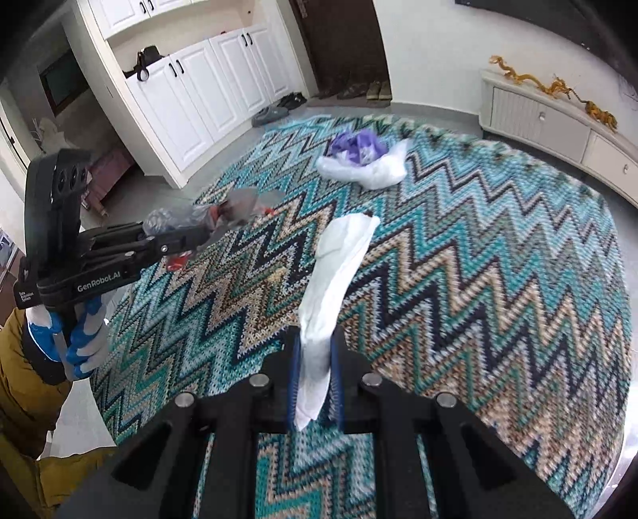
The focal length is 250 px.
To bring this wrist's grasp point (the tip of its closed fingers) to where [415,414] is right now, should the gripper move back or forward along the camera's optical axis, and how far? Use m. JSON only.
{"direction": "back", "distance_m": 0.066}

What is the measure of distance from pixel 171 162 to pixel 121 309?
1542 millimetres

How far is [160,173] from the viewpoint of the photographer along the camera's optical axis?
1.526 meters

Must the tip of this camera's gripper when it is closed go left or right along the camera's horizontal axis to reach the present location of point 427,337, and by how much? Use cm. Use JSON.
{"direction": "right", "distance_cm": 7.6}

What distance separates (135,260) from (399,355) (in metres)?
0.182

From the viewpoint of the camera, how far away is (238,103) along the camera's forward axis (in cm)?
157.6

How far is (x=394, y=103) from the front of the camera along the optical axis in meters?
1.313

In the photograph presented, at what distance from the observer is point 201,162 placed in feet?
5.127

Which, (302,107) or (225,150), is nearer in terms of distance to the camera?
(225,150)

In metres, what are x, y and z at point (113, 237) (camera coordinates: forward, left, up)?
(0.155, 0.173, 0.027)

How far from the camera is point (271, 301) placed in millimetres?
200

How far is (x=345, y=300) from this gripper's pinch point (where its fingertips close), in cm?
6.1

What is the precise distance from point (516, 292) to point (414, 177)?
16.3 centimetres

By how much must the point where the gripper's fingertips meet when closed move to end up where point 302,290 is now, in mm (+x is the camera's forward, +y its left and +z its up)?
(69, 12, 19)

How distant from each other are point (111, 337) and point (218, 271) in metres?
0.191

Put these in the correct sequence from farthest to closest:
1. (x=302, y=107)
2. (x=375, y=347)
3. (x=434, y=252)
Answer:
(x=302, y=107) > (x=434, y=252) > (x=375, y=347)

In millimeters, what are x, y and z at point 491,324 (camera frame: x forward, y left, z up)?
(141, -127, -40)

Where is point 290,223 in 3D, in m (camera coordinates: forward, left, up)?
(0.247, 0.026, 0.046)

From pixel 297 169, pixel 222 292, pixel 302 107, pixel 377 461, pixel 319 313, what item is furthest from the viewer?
pixel 302 107

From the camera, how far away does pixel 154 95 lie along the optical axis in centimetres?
100.5

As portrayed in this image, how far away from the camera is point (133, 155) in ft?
5.148

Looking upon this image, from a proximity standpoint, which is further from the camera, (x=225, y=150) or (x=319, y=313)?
(x=225, y=150)

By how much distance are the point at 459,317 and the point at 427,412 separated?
0.371 feet

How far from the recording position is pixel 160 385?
177 mm

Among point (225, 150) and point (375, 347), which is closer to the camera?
point (375, 347)

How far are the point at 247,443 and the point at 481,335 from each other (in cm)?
16.2

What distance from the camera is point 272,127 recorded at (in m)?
1.685
